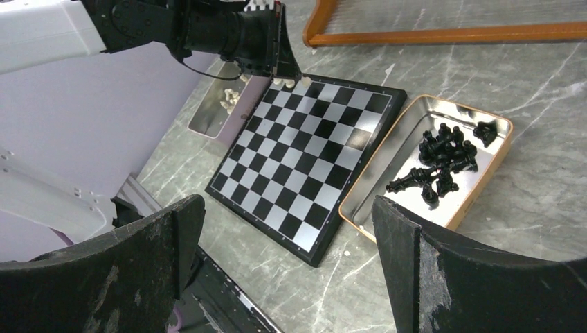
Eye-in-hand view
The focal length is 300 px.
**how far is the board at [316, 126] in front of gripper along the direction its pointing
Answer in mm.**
285

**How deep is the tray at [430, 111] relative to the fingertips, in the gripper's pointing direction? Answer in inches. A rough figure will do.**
9

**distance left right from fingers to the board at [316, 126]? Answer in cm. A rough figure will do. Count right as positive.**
+3

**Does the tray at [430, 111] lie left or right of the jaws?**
right

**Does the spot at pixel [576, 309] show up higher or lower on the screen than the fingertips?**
lower

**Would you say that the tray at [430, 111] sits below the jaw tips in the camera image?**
no

